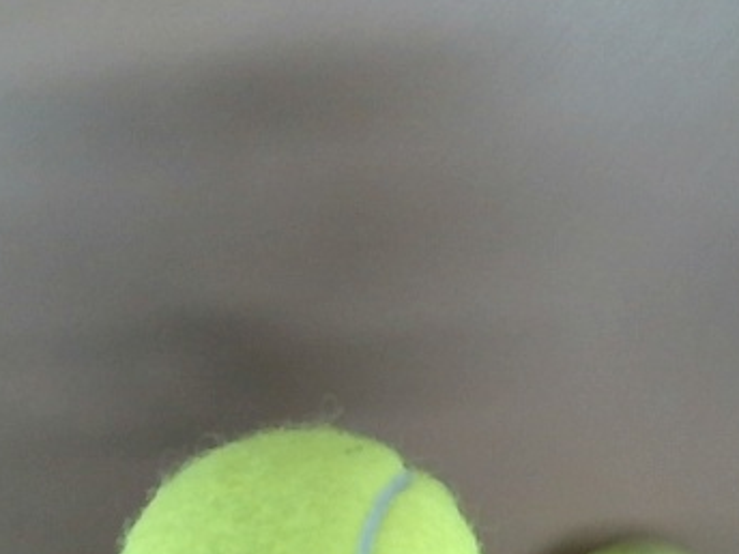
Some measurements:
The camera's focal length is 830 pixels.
### If I'm looking through this camera, how far away is the point at (99, 303), in meters? A rough figure will do. Tell me briefly.
About 0.33 metres from the camera.

### Which of the point at (413, 97) and the point at (276, 449) is the camera farther from? Answer in a sentence.
It's the point at (413, 97).

### Q: distance between the point at (308, 391) and the point at (276, 449), in meters? A rough figure will do. Tell me briefly.
~0.20 metres

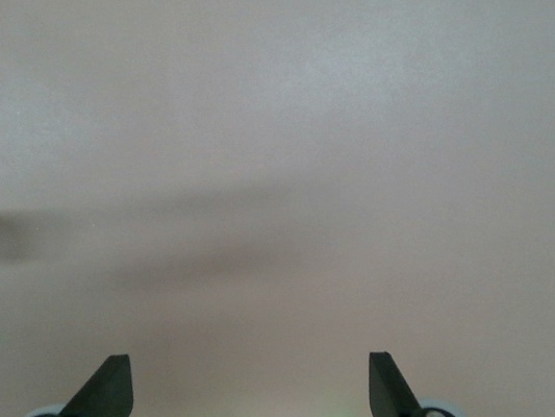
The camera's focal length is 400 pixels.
### If I'm looking through this camera, how far away is the point at (213, 46), in meters? A rough figure will do. Tell me briefly.
About 0.57 metres from the camera.

### Q: distance between the point at (506, 204) and the point at (219, 109), in meters? A rough figure will do. Tell me briefly.
~0.45 metres

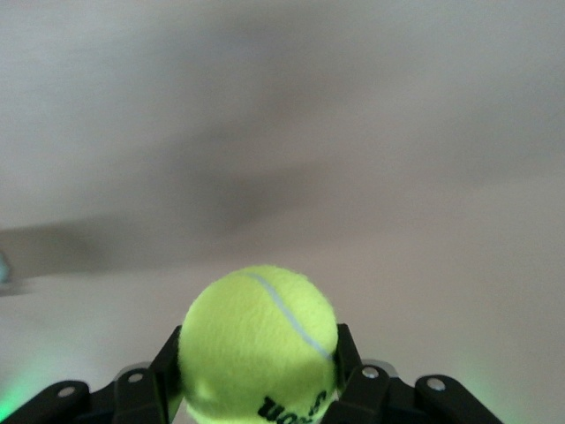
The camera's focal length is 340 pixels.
### If I'm looking through this camera, how far away is the point at (454, 27), in meters? A rough figure will do. Tell me briefly.
About 0.21 metres from the camera.

### Q: distance between the point at (320, 261) and the point at (140, 84), in meters? A rough figure will do. Tell me briefly.
~0.22 metres

